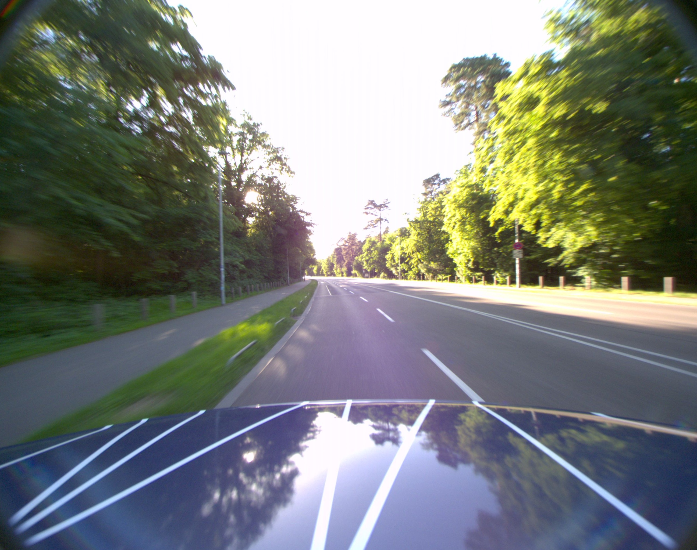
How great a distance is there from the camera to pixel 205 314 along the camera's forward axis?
11.2 meters

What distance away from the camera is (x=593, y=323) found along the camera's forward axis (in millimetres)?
6958

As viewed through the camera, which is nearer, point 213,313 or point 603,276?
point 213,313

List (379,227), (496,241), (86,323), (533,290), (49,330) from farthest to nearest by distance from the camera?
(379,227)
(496,241)
(533,290)
(86,323)
(49,330)

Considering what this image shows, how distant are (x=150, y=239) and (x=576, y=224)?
950 inches

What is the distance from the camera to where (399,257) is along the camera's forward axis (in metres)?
48.4

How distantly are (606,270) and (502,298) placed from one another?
25.1ft

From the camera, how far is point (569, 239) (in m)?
15.8

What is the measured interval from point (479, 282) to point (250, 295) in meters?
24.1

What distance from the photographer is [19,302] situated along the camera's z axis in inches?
274

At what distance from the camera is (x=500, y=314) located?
8928 millimetres

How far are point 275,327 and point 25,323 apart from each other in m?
6.43

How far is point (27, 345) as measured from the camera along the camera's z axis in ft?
18.8

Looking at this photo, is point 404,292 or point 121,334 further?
point 404,292

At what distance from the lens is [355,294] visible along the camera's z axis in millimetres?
19179

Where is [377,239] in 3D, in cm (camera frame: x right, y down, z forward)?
(762, -1045, 6785)

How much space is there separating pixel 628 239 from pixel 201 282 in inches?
926

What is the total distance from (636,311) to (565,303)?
2.49 metres

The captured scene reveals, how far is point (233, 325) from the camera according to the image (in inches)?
338

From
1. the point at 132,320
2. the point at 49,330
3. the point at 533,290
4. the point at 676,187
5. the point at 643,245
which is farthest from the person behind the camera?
the point at 533,290

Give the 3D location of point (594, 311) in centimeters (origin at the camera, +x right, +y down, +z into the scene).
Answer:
(860, 119, 858)

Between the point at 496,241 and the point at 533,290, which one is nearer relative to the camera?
the point at 533,290

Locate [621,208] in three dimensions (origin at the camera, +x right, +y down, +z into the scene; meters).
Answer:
(12.27, -3.13, 11.07)
